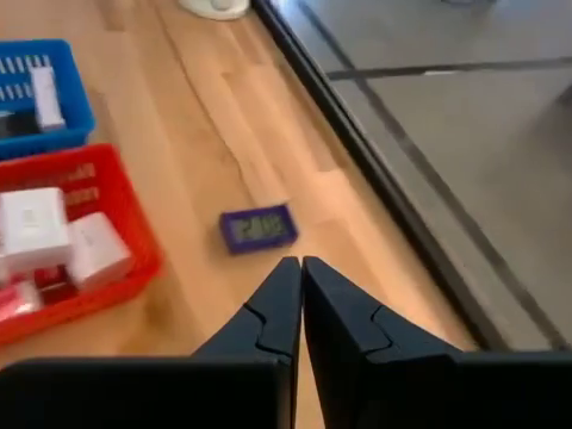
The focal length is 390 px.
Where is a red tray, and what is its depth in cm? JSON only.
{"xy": [118, 179], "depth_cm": 28.3}
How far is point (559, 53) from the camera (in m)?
2.715
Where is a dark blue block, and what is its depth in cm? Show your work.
Location: (257, 227)
Endpoints: (222, 234), (293, 223)
Apparent span = sqrt((293 - 222)^2 + (234 - 223)^2) = 72 px
Physical span ≈ 6.4 cm
Depth = focal length * physical span / apparent span = 390 * 6.4 / 72 = 34.7 cm
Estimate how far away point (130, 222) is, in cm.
27.6
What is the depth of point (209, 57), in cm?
45.9
